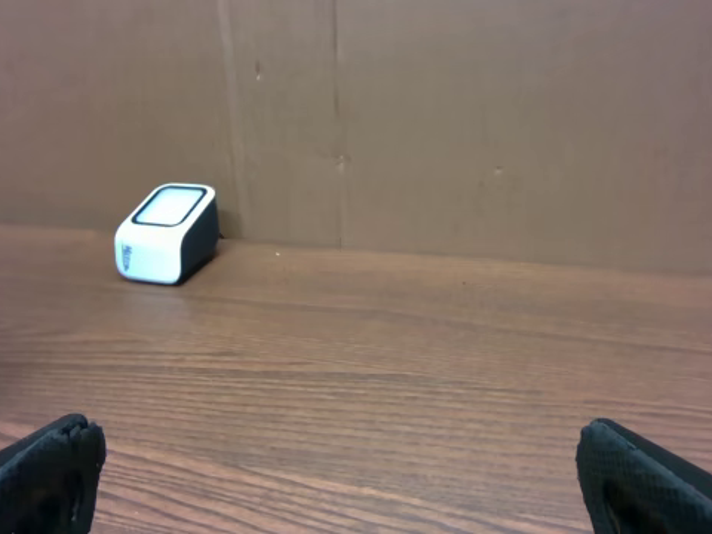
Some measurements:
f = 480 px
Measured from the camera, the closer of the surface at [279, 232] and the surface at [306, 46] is the surface at [306, 46].
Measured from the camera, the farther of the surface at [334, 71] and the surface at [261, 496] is the surface at [334, 71].
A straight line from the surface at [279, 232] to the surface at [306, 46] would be 24 cm long.
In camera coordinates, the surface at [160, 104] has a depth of 64 cm.
